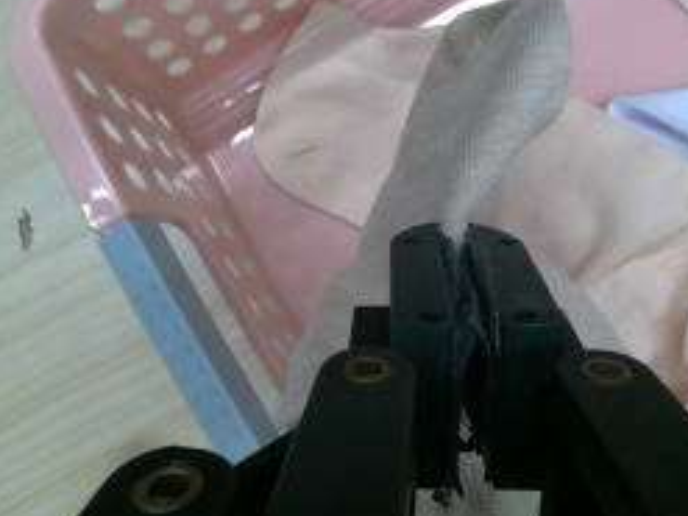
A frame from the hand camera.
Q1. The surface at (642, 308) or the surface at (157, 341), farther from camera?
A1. The surface at (642, 308).

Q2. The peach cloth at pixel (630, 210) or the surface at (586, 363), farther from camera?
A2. The peach cloth at pixel (630, 210).

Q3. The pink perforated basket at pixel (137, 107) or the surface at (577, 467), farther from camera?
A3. The pink perforated basket at pixel (137, 107).

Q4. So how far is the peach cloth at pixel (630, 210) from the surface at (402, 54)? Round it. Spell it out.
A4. Ten centimetres.

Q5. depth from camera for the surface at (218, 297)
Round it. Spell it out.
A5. Twenty-one centimetres.

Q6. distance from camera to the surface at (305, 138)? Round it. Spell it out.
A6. Twenty-three centimetres.

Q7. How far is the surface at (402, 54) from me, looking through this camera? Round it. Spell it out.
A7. Twenty-two centimetres.

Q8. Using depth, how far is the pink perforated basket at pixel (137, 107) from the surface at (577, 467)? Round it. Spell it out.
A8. Eighteen centimetres.

